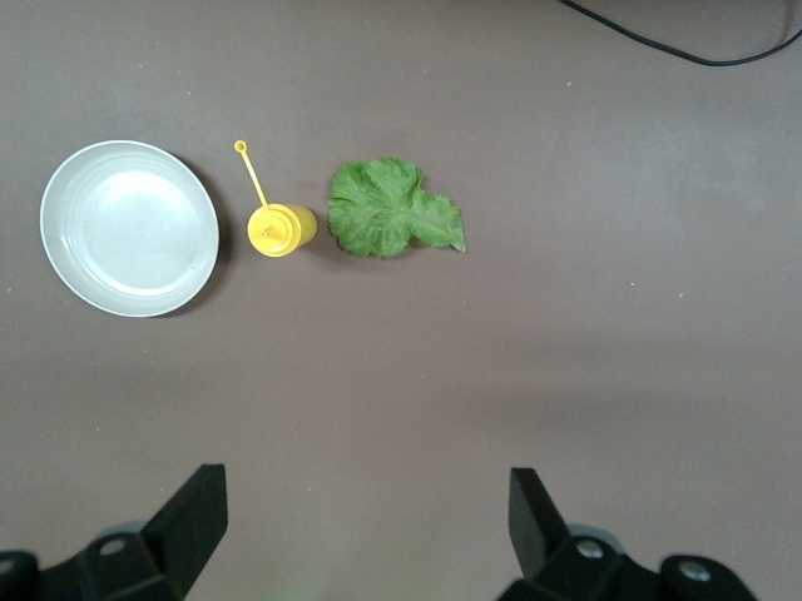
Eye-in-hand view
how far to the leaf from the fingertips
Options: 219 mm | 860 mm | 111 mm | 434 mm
434 mm
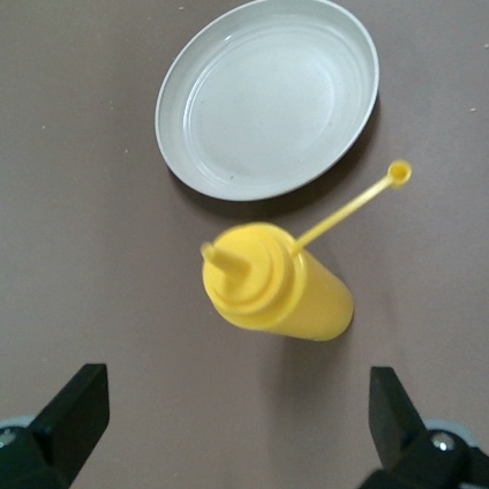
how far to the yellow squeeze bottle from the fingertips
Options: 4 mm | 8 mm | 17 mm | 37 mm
37 mm
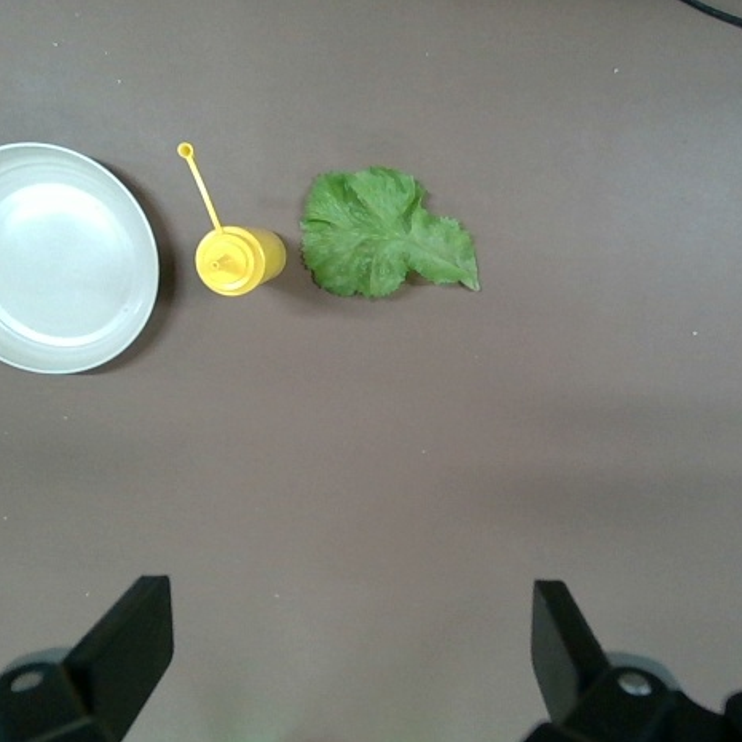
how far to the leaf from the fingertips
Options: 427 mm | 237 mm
427 mm
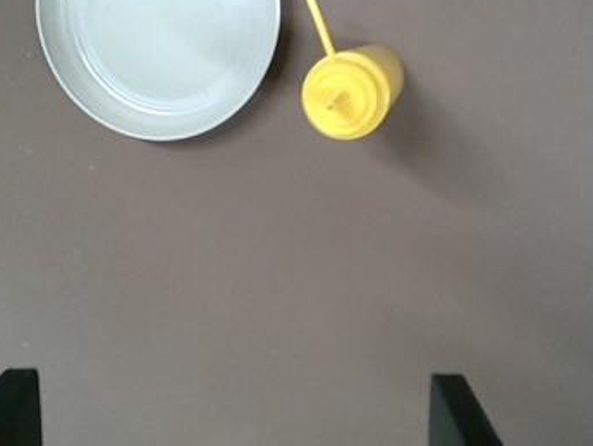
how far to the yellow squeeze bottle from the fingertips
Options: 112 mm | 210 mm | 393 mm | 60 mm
210 mm
